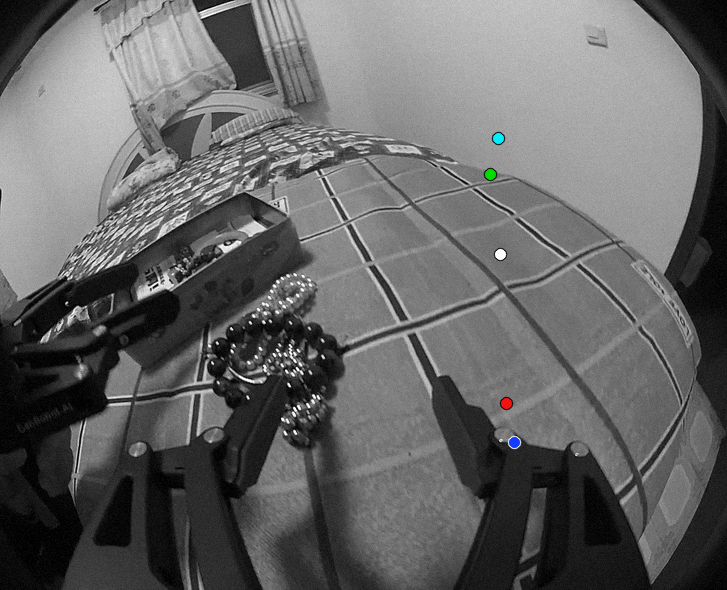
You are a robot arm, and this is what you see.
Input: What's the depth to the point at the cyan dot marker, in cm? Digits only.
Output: 103.7
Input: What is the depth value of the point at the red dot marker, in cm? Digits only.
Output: 12.7
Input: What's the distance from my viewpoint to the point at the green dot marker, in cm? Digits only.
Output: 30.2
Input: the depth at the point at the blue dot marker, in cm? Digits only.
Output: 6.7
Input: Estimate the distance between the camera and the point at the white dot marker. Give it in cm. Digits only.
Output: 20.2
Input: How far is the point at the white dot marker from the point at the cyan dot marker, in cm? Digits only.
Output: 129.4
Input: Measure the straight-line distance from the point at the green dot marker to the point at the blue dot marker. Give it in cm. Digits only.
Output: 34.6
